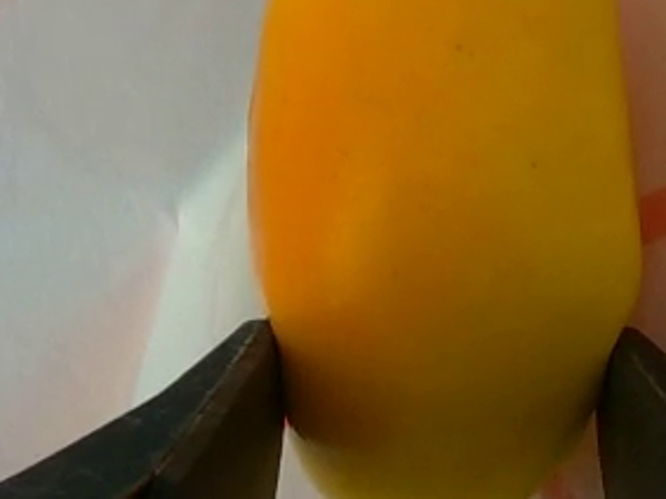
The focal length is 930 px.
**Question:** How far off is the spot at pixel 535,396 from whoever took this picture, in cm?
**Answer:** The depth is 12.7 cm.

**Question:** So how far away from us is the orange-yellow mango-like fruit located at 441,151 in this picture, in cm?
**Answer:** Close to 12.0 cm.

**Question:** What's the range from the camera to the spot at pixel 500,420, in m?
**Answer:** About 0.127 m.

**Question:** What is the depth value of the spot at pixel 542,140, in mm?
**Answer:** I'd estimate 120 mm.

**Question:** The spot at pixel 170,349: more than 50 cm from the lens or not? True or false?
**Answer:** false

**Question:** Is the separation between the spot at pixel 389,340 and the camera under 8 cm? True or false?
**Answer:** false

